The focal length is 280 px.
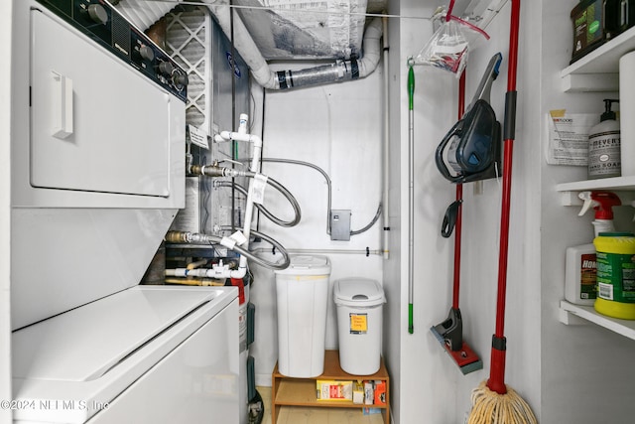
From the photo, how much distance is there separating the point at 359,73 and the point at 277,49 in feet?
1.93

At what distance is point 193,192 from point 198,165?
13cm

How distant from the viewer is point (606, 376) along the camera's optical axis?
0.85 m

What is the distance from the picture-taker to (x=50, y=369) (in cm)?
50

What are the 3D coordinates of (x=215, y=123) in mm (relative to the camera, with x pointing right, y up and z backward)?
(-535, 464, -1452)

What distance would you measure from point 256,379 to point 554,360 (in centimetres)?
189

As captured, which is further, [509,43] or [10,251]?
[509,43]

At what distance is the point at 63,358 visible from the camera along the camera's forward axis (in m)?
0.53

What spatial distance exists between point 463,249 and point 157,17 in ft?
5.90

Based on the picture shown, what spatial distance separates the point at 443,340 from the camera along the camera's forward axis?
4.19 feet

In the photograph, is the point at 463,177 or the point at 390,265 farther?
the point at 390,265

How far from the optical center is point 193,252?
1.42 metres

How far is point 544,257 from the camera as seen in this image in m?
0.86

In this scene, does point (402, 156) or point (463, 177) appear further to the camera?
point (402, 156)

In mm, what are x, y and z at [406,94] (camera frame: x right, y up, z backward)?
(474, 625, -1475)

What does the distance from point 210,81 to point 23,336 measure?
1.21 m

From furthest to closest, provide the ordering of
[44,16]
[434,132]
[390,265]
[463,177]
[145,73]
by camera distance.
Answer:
[390,265], [434,132], [463,177], [145,73], [44,16]

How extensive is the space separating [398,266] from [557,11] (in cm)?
120

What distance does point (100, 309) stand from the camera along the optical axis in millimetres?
789

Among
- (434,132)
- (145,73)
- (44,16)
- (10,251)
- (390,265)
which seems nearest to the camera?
(10,251)

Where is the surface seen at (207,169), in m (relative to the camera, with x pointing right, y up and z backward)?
(-0.49, 0.19, -1.23)

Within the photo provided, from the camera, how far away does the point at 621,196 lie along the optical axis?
827mm

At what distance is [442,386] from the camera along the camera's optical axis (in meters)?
1.48
